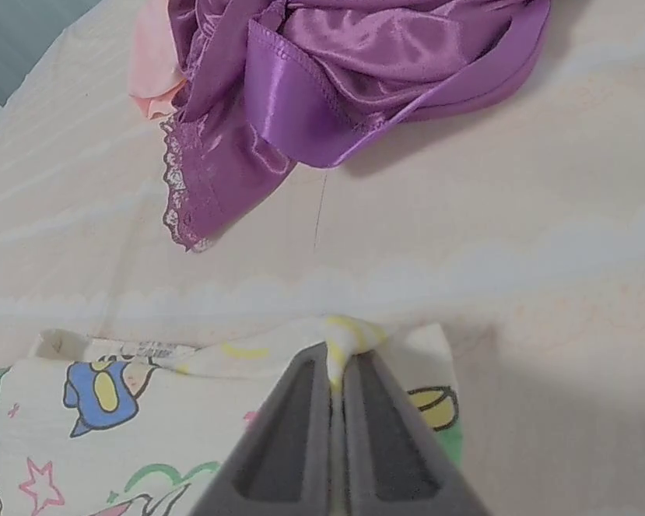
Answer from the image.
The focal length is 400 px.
What's the range from the camera to pixel (x=597, y=410)? Measure in inches. No need to be exact.
~4in

I'm checking: pixel (x=150, y=21) further than 4.7in from the camera? Write 1 for yes and 0 for no.
1

Estimate, in the real 3D scene, the distance from pixel (x=150, y=21) to pixel (x=61, y=182). Measure in inches. No need to be exact.
~7in

Distance from camera to pixel (x=61, y=182) minus distance to pixel (x=201, y=19): what is it? Measure in inches. No need to be exact.
~6in

Camera-to-pixel (x=556, y=242) range? Measure in inches. No need to be exact.
~4in

